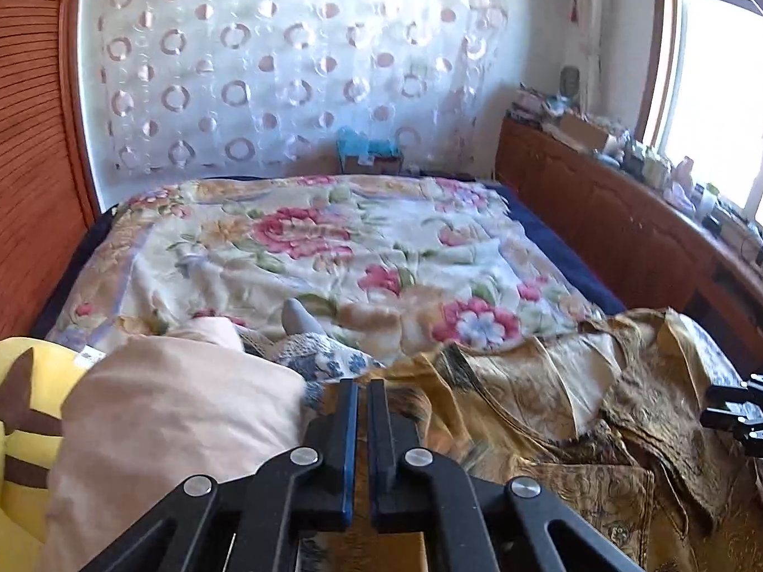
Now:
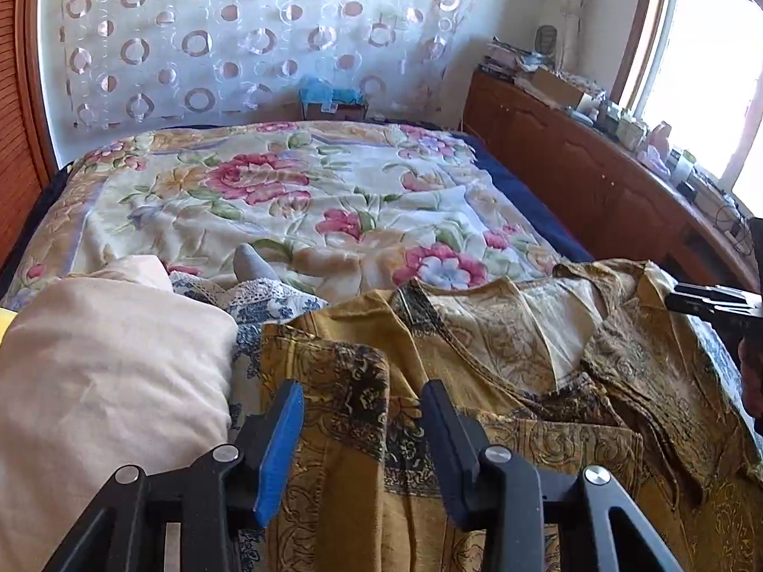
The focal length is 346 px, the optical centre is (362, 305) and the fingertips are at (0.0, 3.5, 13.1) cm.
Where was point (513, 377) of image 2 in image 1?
[539, 426]
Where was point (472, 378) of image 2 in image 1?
[504, 428]
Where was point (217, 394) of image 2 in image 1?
[293, 441]
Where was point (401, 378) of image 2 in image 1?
[444, 428]
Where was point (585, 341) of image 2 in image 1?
[604, 392]
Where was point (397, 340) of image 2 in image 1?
[440, 397]
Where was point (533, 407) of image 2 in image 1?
[556, 452]
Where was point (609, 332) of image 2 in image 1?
[627, 382]
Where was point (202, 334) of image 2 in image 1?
[278, 391]
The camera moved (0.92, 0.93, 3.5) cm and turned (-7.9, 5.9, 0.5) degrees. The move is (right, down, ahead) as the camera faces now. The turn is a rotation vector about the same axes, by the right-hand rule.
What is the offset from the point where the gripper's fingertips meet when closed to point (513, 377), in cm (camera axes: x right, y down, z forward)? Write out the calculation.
In image 1: (539, 426)
Lens distortion: too large to triangulate
Depth ≈ 18.7 cm
Right of the camera ≈ 8.9 cm
Down from the camera ≈ 4.2 cm
Offset = (right, down, depth) − fingertips = (8.9, 4.2, 18.7) − (0.0, 3.5, 13.1) = (8.9, 0.7, 5.6) cm
Between the fingers? no
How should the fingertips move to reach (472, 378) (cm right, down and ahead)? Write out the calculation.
In image 1: (504, 428)
Lens distortion: too large to triangulate
Depth ≈ 18.3 cm
Right of the camera ≈ 6.2 cm
Down from the camera ≈ 4.1 cm
Offset = (right, down, depth) − fingertips = (6.2, 4.1, 18.3) − (0.0, 3.5, 13.1) = (6.2, 0.6, 5.2) cm
Between the fingers? no
